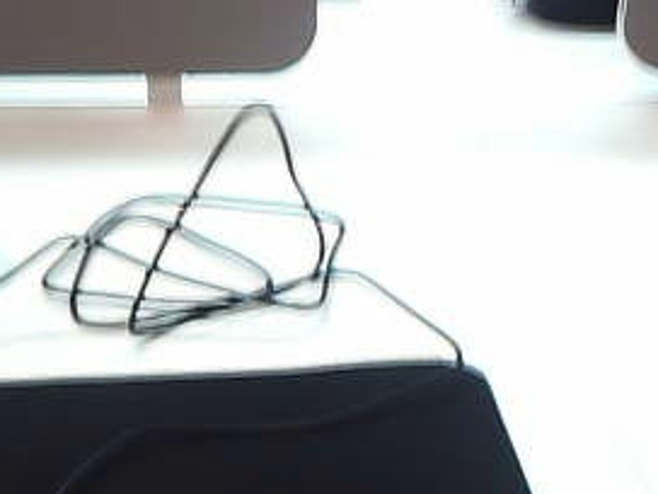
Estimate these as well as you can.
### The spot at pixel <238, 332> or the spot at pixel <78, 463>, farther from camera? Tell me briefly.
Looks like the spot at pixel <238, 332>.

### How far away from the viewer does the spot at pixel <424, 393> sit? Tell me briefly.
Roughly 41.8 cm.

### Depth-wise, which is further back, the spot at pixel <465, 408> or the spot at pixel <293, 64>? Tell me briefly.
The spot at pixel <293, 64>.

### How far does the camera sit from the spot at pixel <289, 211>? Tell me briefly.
Looks like 58.0 cm.

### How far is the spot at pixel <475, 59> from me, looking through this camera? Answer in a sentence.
I'd say 82.7 cm.

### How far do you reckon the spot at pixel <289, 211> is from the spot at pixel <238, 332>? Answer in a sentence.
I'd say 12.8 cm.

